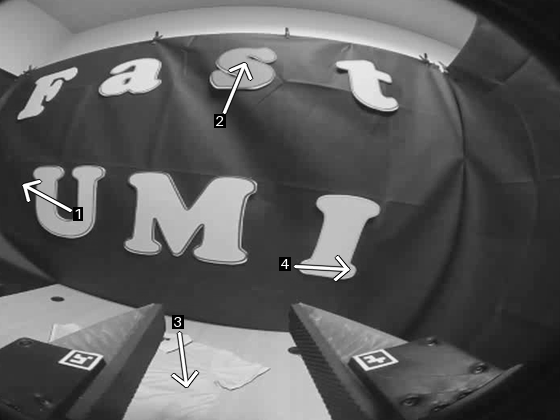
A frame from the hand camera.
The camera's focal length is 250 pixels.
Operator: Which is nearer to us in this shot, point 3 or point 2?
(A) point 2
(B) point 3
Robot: (B)
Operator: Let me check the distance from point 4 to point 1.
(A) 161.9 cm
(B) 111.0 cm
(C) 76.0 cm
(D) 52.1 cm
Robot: (B)
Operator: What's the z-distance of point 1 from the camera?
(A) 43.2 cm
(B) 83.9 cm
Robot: (A)
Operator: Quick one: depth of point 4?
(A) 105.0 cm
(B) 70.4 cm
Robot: (B)
